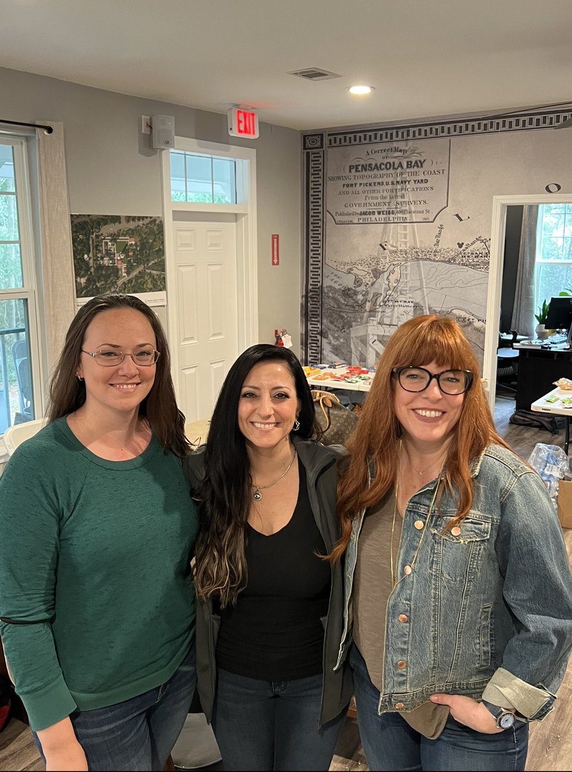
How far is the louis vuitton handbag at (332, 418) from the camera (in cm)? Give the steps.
Edge pixels: (331, 392), (331, 445)
Actual size ~ 20.0 cm
Apparent size = 445 - 392 = 53 px
Focal length ~ 690 px
Distance from the camera = focal length * actual size / apparent size = 690 * 20.0 / 53 = 260.4 cm
